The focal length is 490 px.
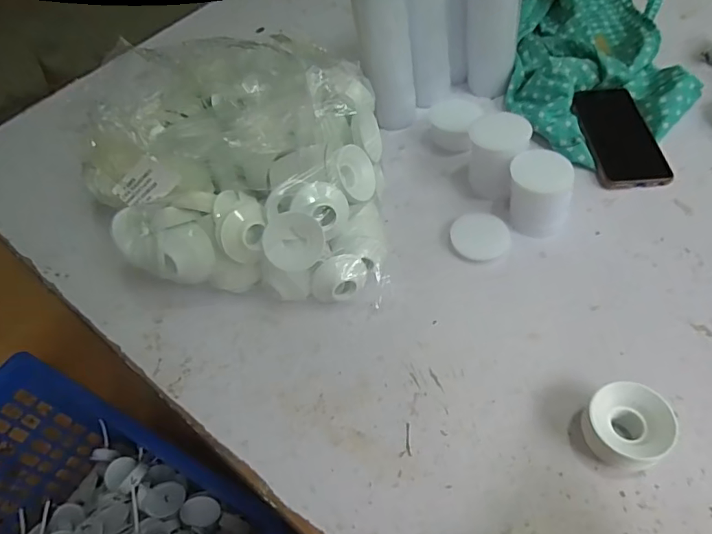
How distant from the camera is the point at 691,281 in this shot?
466 millimetres

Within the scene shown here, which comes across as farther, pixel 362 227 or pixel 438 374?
pixel 362 227

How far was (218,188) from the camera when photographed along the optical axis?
22.18 inches

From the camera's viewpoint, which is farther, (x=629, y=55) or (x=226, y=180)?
(x=629, y=55)

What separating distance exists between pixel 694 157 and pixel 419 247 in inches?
13.21

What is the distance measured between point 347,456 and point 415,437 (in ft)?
0.191

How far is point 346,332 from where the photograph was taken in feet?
1.562

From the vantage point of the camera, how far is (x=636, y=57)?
63.4 centimetres

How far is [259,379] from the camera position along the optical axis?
0.457 metres

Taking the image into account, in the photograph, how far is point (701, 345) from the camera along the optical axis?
0.428 metres

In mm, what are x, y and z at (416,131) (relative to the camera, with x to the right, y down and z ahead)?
(80, -180, 649)

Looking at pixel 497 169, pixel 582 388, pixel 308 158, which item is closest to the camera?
pixel 582 388

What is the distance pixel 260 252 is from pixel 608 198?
0.379 m

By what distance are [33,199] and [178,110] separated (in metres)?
0.229

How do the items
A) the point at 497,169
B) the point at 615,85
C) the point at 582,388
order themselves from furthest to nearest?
1. the point at 615,85
2. the point at 497,169
3. the point at 582,388

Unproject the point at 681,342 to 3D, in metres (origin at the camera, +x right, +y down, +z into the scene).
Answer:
(0.287, 0.066, 0.431)

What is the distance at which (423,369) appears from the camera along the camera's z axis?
0.445 metres

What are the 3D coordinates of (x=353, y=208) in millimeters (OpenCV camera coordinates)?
(-2, -59, 492)

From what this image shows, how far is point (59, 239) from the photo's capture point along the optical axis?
0.605 meters

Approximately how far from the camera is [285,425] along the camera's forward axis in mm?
427

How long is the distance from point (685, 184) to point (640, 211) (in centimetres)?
7.1

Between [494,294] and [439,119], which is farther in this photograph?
[439,119]

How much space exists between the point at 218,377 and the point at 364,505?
0.181m
